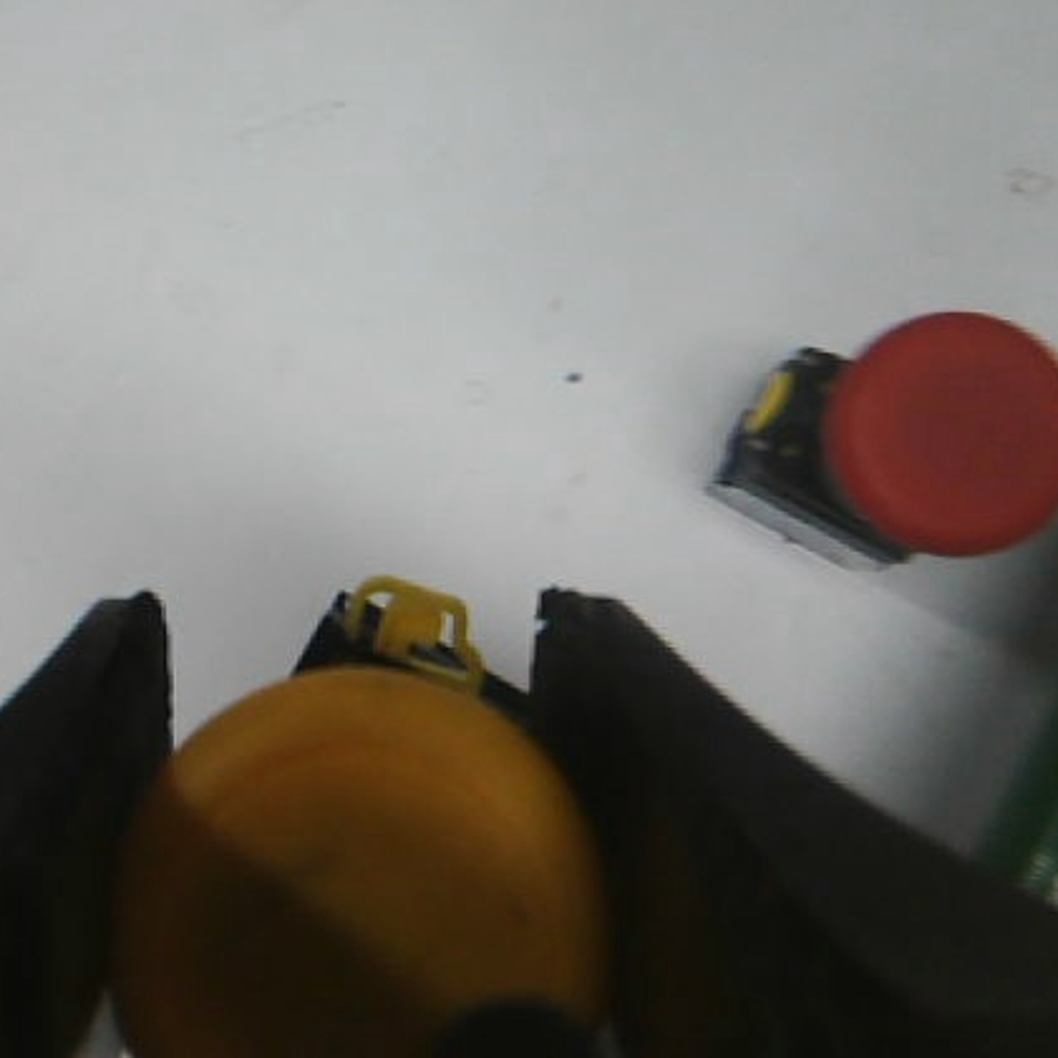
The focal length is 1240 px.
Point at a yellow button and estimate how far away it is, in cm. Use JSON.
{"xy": [358, 870], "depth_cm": 9.1}
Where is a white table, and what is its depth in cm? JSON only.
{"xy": [369, 227], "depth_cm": 27.5}
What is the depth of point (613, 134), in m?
0.275
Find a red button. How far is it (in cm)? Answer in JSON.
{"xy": [928, 437], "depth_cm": 19.0}
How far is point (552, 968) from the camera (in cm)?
9.0
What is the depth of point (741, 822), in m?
0.073
